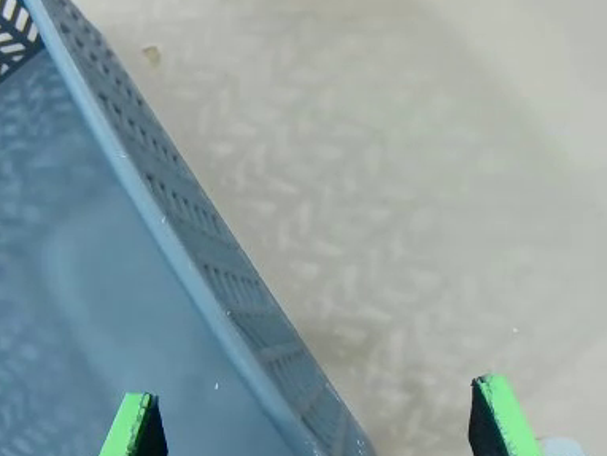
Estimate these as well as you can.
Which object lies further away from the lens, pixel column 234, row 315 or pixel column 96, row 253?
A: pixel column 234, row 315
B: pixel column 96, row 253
B
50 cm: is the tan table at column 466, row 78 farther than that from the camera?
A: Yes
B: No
B
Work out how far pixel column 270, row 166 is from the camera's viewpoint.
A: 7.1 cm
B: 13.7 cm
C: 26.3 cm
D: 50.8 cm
C
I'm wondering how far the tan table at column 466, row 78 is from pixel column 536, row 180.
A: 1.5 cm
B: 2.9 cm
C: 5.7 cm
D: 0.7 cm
C
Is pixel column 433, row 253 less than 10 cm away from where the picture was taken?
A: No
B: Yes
A
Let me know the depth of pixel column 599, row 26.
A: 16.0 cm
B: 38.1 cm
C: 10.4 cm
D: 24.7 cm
D
